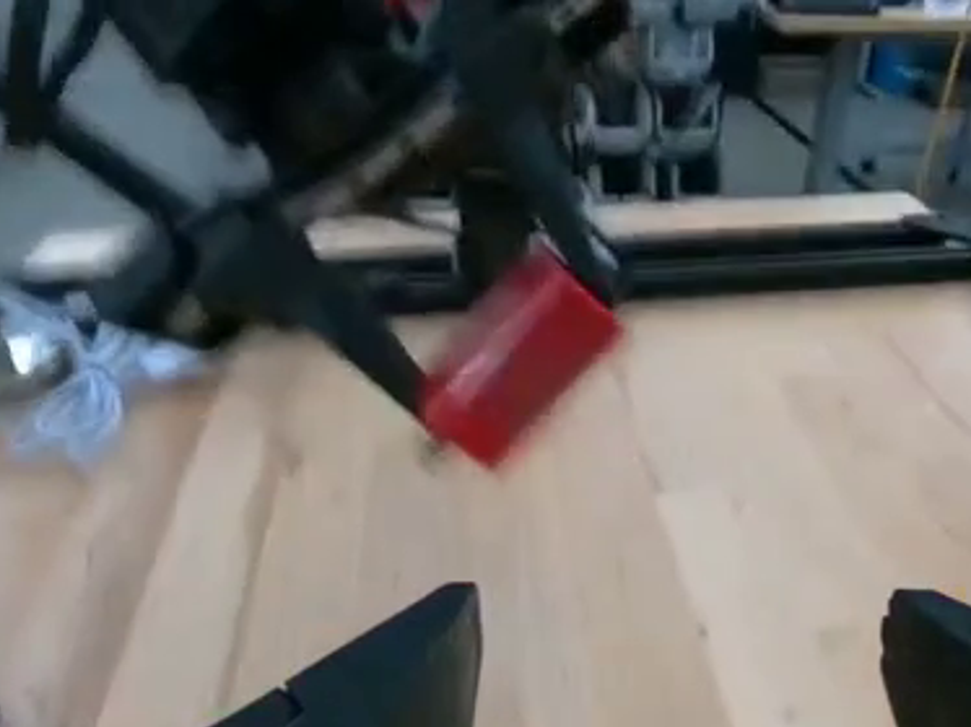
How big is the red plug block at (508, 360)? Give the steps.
True span: about 5.6 cm
Edges: (435, 438), (580, 286)
Span in pixels = sqrt((580 - 435)^2 + (438 - 286)^2) = 210 px
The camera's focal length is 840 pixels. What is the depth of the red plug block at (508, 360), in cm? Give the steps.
Distance from the camera = focal length * true span / span in pixels = 840 * 5.6 / 210 = 22.4 cm
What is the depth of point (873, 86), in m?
3.965
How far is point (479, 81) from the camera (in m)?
0.223
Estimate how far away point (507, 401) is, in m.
0.224
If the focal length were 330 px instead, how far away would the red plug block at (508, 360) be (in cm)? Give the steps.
Distance from the camera = focal length * true span / span in pixels = 330 * 5.6 / 210 = 8.8 cm
